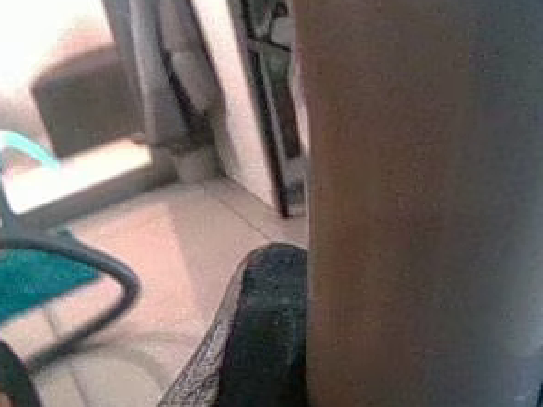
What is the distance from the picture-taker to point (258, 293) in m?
0.072

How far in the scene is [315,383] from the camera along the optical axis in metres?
0.062

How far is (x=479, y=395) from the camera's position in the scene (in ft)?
0.182

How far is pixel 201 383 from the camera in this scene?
0.065 metres

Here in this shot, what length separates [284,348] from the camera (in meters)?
0.064

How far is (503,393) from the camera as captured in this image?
0.056 meters

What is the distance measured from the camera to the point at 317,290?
0.194 feet

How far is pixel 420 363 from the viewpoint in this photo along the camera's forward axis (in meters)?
0.054
